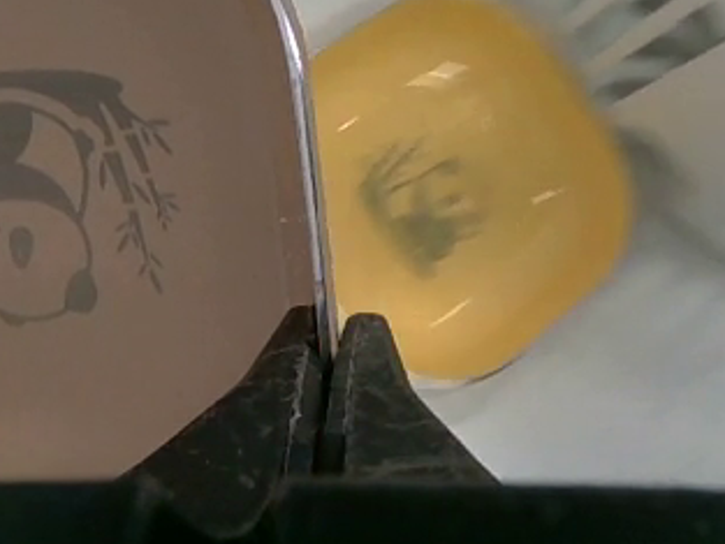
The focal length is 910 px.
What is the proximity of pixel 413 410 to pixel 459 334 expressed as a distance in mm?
282

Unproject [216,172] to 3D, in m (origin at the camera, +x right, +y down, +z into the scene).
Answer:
(-0.030, -0.021, 0.187)

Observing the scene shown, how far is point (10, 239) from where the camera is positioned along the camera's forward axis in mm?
202

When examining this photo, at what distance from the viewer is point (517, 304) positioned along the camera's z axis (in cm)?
38.2

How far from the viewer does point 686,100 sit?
33.0cm

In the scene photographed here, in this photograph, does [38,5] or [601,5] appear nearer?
[38,5]

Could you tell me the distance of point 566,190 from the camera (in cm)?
38.7

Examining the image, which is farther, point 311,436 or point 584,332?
point 584,332

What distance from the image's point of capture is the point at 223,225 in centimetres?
18.9

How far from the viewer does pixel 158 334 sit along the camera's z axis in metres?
0.20

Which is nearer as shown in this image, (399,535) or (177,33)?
(399,535)

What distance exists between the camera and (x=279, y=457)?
87 millimetres

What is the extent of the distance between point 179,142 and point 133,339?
0.146 ft

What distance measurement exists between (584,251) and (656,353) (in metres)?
0.07

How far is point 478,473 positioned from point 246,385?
1.40 inches

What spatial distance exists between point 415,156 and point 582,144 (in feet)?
0.23

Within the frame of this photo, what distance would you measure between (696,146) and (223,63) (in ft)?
0.76

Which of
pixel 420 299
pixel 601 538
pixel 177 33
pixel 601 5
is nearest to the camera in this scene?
pixel 601 538

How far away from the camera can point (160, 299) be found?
0.643 ft

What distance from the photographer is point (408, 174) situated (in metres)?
0.39

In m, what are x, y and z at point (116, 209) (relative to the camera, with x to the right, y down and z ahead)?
(-0.052, -0.013, 0.195)

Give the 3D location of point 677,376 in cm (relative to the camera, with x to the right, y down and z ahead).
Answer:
(14.2, 4.7, 40.9)

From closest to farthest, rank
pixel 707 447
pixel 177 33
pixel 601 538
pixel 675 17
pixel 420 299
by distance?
pixel 601 538 → pixel 177 33 → pixel 675 17 → pixel 420 299 → pixel 707 447
